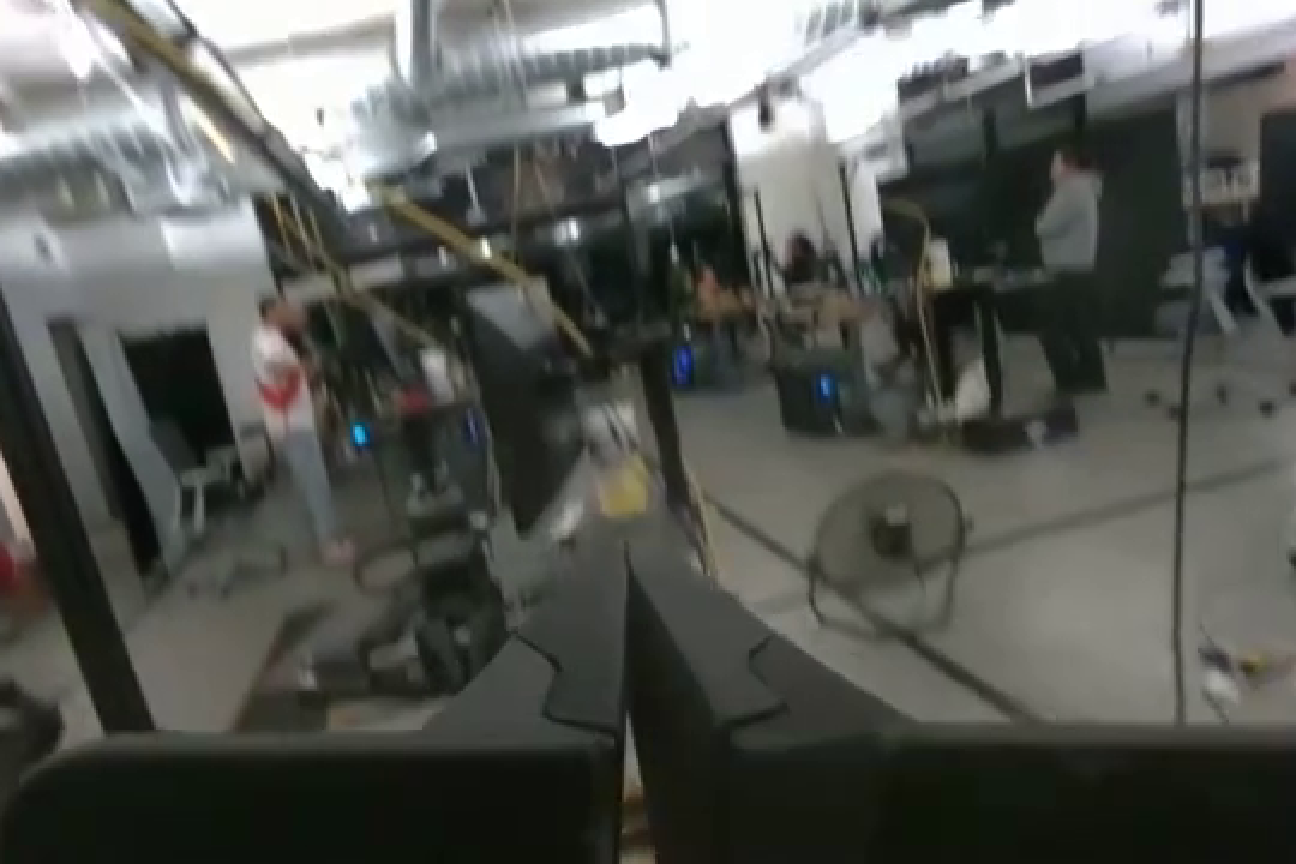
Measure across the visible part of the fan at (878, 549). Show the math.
Actual size ≈ 53.3 cm
Endpoints: (815, 544), (961, 557)
Size in the image = √((961 - 815)² + (557 - 544)²) = 147 px
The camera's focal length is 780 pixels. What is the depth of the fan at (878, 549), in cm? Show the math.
Depth = focal length × actual size / size in the image = 780 × 53.3 / 147 = 282.8 cm
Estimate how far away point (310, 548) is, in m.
4.890
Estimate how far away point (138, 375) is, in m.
4.872
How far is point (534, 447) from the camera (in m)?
1.320
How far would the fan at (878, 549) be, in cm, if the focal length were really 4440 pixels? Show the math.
Depth = focal length × actual size / size in the image = 4440 × 53.3 / 147 = 1609.9 cm
